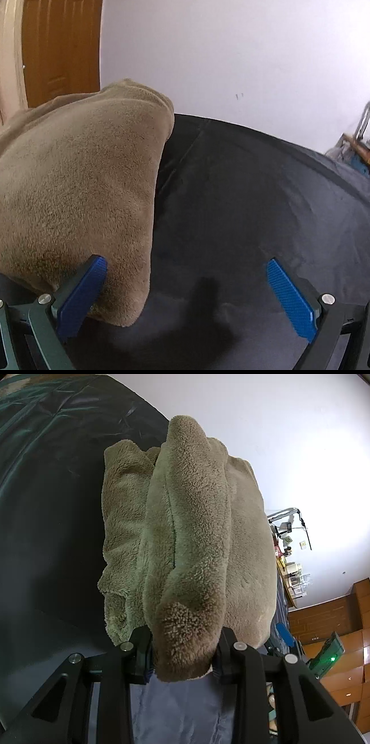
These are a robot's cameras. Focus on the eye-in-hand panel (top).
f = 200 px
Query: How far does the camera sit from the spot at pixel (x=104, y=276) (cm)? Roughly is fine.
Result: 10
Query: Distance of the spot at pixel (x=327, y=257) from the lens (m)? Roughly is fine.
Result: 0.17
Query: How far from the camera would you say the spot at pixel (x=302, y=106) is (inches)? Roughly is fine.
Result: 50
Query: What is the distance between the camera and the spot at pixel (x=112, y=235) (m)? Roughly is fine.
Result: 0.12
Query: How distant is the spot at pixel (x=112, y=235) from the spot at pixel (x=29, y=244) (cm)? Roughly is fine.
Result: 6
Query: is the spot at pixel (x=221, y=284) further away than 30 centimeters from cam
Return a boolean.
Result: False
